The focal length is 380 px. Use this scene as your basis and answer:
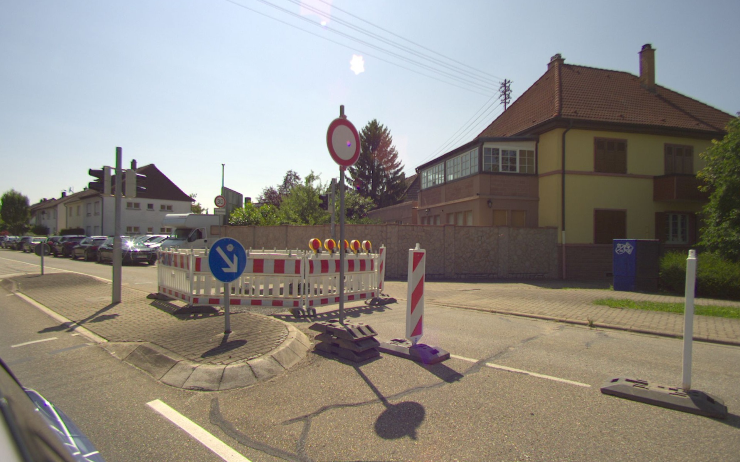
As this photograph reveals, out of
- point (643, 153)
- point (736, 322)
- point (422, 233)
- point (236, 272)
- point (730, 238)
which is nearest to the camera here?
point (236, 272)

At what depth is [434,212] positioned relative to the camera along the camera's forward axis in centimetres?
2155

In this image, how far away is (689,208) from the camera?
59.4ft

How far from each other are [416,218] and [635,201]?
1182cm

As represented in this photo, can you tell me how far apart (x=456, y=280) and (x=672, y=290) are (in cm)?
652

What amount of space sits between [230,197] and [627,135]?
19937mm

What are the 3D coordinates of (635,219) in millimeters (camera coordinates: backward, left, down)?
(-17390, -12283, -464)

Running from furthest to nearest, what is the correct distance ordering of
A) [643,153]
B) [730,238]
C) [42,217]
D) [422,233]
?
[42,217], [643,153], [422,233], [730,238]

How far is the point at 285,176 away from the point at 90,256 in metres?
16.4

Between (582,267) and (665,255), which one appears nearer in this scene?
(665,255)

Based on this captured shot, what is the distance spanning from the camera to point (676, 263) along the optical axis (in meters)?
11.3

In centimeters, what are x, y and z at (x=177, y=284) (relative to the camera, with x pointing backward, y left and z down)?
(-768, 374, 106)

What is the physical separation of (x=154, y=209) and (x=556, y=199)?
47.4m

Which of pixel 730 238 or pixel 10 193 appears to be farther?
pixel 10 193

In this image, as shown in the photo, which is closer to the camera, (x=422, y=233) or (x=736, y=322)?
(x=736, y=322)

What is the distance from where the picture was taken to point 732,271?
10367 mm

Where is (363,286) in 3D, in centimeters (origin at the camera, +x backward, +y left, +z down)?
(-852, 2, 123)

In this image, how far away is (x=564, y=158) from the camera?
16.6 meters

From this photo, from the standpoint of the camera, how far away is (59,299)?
866cm

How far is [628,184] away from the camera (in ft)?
56.7

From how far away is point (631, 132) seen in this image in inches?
683

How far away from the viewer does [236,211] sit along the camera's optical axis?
72.2ft

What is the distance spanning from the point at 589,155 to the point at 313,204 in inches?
574
